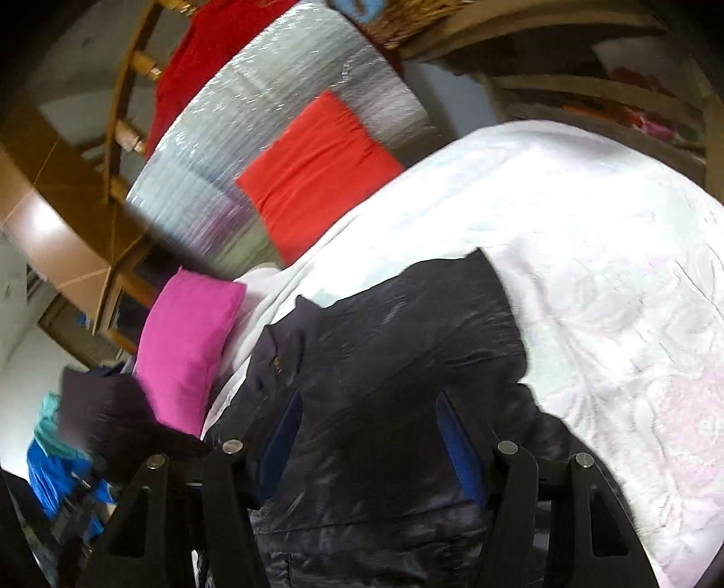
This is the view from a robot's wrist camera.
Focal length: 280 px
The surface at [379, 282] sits 35.7 cm from the camera.
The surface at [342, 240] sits 50.6 cm from the camera.
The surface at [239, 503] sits 5.4 cm from the camera.
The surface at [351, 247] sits 46.5 cm from the camera.
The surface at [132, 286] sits 70.3 cm from the camera.
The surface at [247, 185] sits 71.3 cm from the camera.
